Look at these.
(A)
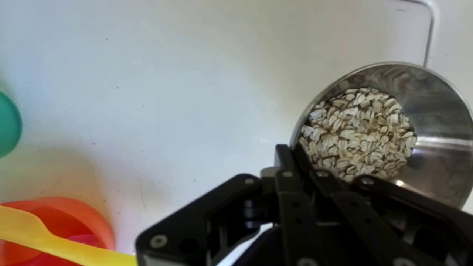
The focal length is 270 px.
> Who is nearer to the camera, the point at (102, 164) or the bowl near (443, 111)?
the bowl near (443, 111)
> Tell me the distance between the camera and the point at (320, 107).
19.6 centimeters
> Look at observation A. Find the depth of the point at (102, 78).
22.9 centimeters
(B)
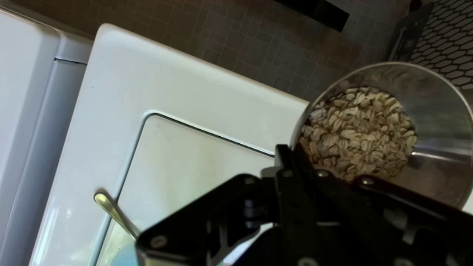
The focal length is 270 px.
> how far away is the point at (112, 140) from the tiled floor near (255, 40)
97.6 centimeters
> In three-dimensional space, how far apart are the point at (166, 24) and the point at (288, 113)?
103.5 centimeters
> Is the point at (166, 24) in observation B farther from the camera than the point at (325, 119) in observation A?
yep
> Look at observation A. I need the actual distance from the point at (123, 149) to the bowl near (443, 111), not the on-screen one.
24.1 centimeters
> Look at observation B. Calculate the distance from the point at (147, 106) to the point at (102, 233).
18.3 centimeters
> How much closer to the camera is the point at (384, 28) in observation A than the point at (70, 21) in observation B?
94.8 centimeters
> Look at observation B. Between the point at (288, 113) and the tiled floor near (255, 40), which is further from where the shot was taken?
the tiled floor near (255, 40)
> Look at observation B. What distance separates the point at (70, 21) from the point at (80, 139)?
112.5 centimeters
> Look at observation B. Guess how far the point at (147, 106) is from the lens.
34.3 centimeters
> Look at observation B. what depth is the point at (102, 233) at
36.6 centimeters
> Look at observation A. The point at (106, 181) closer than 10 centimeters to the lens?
nope
